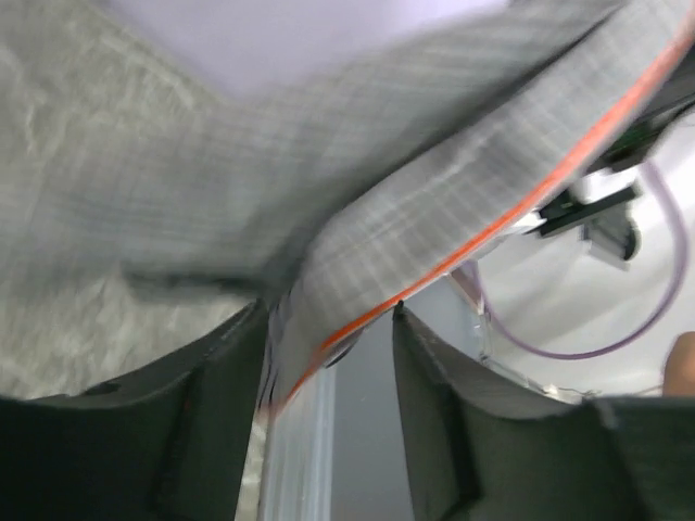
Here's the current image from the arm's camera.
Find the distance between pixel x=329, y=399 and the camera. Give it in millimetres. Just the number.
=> 544
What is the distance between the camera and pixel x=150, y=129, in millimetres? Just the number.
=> 513
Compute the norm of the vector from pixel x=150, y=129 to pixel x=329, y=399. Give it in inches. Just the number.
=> 15.8
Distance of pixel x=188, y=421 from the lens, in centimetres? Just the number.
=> 7.7
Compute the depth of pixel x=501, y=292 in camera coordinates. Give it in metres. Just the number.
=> 1.300
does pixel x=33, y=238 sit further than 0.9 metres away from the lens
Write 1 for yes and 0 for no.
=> 0
